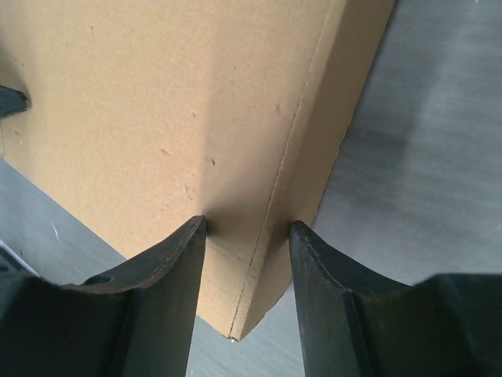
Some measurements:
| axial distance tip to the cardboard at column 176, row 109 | 3.8 cm |
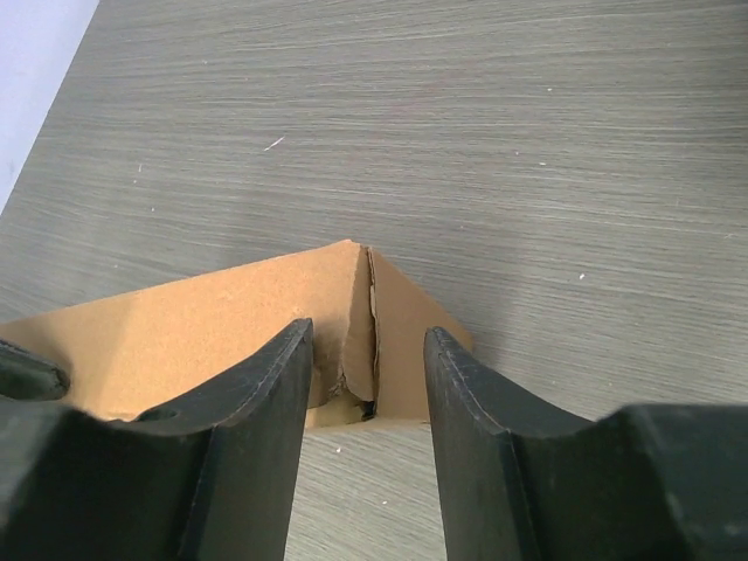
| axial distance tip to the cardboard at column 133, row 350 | 1.8 cm |
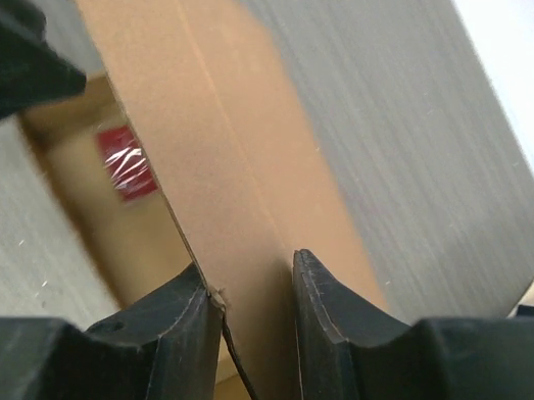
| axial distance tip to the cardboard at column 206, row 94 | 3.2 cm |
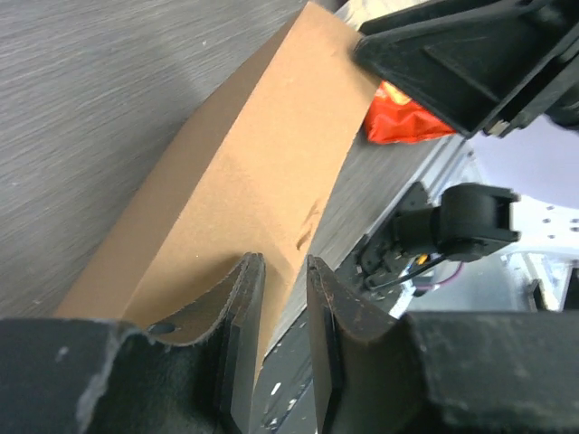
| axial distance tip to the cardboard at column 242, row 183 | 3.2 cm |
